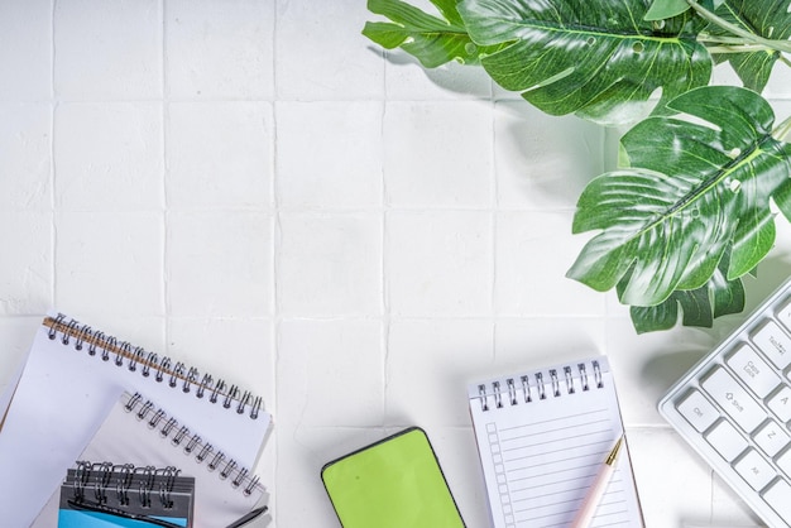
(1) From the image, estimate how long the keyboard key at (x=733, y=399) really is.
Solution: 4.3 centimeters
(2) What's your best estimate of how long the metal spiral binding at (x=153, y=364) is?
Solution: 14.8 centimeters
